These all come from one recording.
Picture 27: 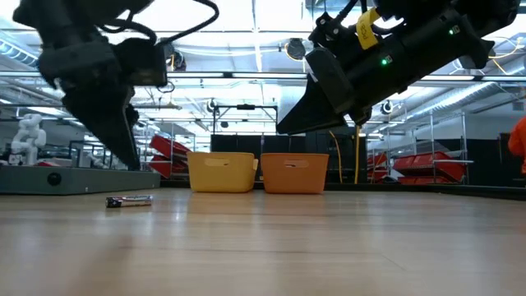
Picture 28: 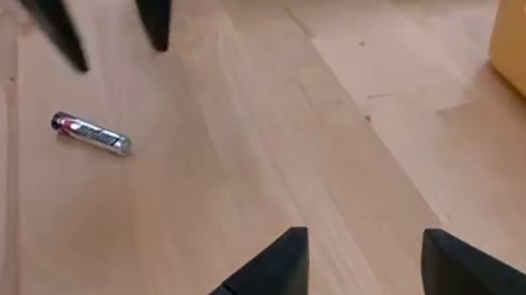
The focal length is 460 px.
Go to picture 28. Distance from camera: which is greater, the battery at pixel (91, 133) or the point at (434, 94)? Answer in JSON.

{"value": "point at (434, 94)"}

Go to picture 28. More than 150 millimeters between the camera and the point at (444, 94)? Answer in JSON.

{"value": true}

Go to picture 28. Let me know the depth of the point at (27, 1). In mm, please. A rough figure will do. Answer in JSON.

{"value_mm": 205}

